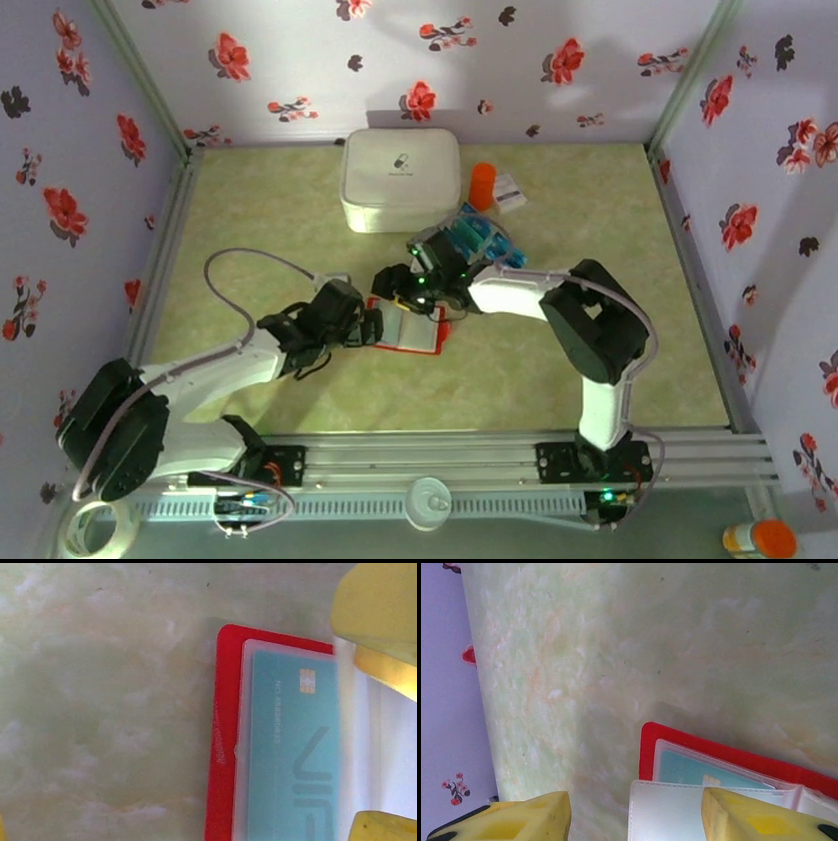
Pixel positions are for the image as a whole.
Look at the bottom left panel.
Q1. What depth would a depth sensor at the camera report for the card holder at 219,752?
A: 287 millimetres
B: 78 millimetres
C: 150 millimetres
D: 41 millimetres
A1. C

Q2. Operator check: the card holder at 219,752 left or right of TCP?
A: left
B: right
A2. B

